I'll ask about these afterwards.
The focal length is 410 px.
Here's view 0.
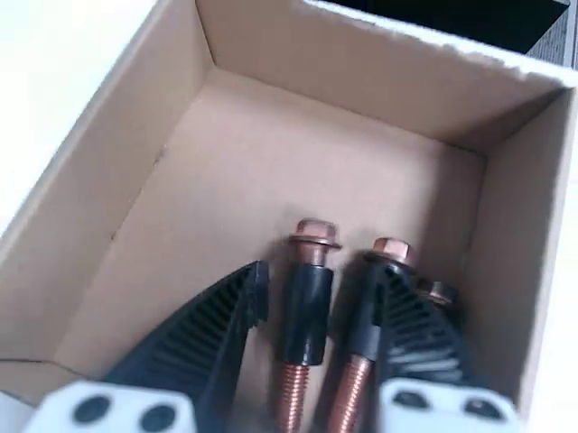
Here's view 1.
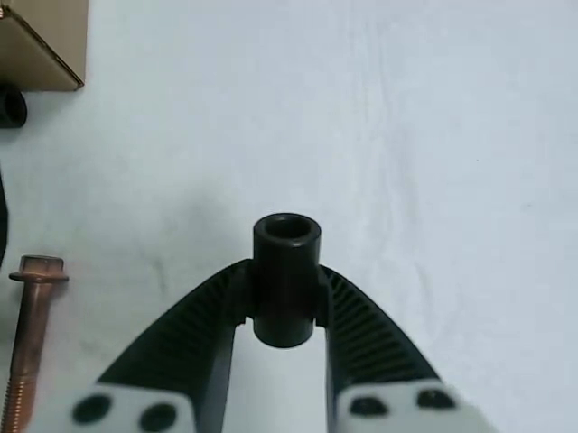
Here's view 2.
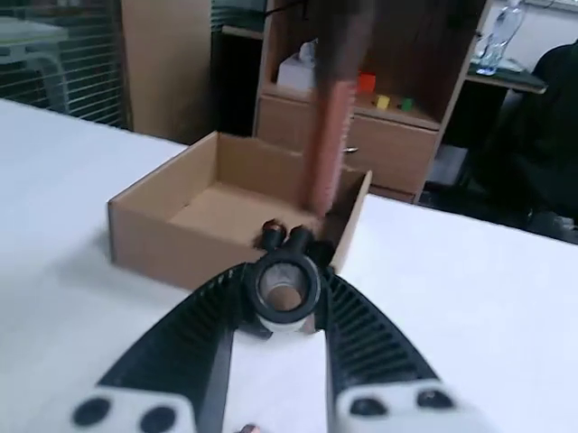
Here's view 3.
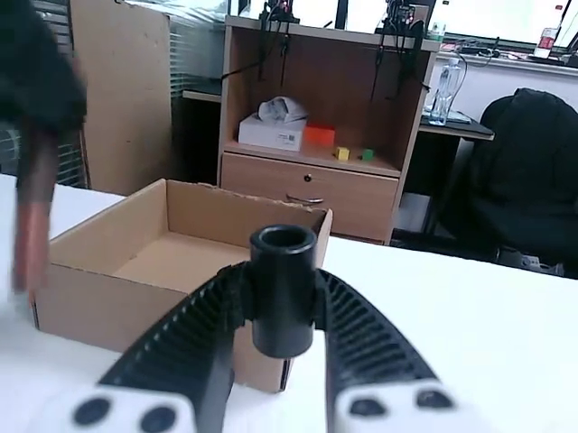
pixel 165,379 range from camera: 8.8 centimetres
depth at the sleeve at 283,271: 13.3 centimetres
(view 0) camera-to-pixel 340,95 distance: 19.1 centimetres
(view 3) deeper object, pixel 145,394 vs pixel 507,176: pixel 507,176
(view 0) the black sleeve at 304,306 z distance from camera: 15.2 centimetres
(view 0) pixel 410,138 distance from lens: 19.4 centimetres
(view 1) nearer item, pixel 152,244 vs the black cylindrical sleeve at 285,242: the black cylindrical sleeve at 285,242
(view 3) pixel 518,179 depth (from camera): 173.9 centimetres
